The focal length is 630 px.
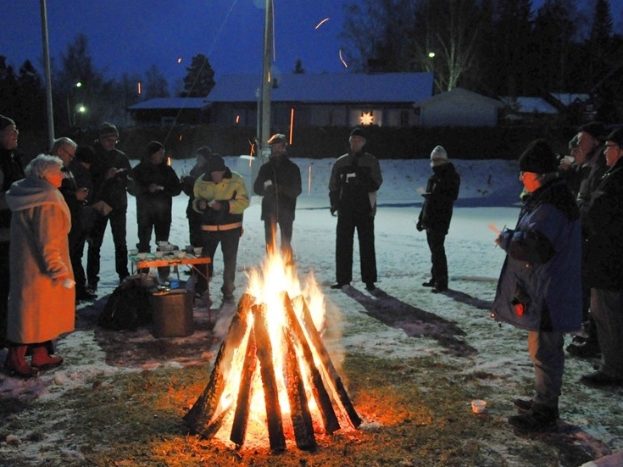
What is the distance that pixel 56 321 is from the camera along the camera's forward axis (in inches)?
220

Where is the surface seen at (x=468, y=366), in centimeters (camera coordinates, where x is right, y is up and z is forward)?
(149, -126, 599)

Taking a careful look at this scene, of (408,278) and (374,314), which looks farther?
(408,278)

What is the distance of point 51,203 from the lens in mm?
5356

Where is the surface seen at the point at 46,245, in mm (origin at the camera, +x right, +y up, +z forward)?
(-2270, -101, 5347)

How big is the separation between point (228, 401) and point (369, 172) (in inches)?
198

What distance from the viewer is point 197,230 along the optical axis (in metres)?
9.06

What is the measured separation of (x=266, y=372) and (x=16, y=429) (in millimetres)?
1901

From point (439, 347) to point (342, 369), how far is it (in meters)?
1.23

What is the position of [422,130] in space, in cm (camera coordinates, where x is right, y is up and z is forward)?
(583, 543, 3312)

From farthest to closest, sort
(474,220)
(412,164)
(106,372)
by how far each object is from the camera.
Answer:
(412,164) > (474,220) > (106,372)

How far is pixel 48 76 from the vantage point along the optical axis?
1577 centimetres

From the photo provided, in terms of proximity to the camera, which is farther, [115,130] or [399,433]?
[115,130]

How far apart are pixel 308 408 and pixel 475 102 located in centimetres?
3586

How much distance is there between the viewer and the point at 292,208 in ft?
31.3

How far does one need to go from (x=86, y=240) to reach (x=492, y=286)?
5789mm

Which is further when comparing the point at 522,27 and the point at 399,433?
the point at 522,27

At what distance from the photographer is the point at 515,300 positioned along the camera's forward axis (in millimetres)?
4588

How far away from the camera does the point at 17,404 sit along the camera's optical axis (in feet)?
16.5

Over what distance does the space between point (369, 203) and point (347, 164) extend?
26.0 inches

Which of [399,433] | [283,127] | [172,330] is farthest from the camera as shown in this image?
[283,127]

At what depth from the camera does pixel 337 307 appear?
8.12 meters

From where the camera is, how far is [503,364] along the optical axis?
6054 millimetres
